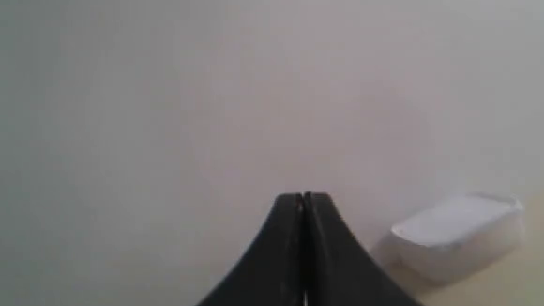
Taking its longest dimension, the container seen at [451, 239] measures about 19.9 cm.
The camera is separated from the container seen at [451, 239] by 66.6 cm.
